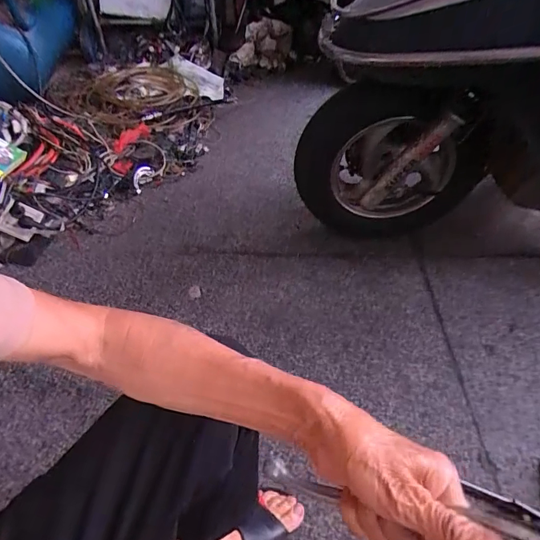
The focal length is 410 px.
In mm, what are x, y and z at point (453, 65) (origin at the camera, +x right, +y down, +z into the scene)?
(272, -306, 610)

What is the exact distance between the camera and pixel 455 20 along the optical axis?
66.9 cm

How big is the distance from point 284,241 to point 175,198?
1.242 ft

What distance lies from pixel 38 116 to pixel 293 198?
90.1cm

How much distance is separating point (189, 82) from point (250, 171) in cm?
48.7

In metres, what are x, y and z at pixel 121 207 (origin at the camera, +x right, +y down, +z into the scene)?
(-0.434, -0.182, 1.176)

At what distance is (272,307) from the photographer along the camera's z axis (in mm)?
948

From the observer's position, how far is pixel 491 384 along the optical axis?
33.04 inches

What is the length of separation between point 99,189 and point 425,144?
0.893 m

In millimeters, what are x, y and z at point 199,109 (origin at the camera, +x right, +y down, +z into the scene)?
(-253, -574, 1429)

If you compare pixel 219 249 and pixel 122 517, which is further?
pixel 219 249

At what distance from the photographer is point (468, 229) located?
1102 millimetres

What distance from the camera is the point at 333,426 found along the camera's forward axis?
27.7 cm

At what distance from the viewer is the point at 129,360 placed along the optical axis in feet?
1.093

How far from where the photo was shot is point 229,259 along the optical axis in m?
1.061

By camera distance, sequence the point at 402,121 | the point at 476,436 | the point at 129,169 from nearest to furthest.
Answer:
the point at 476,436 < the point at 402,121 < the point at 129,169

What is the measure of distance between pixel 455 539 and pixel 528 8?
75.2 centimetres

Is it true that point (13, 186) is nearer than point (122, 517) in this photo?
No

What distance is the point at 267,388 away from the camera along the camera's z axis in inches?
12.01

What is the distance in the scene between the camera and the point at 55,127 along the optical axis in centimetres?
132.3

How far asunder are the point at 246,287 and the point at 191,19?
55.28 inches

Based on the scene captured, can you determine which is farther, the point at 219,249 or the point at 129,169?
the point at 129,169

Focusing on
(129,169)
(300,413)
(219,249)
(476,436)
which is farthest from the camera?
(129,169)
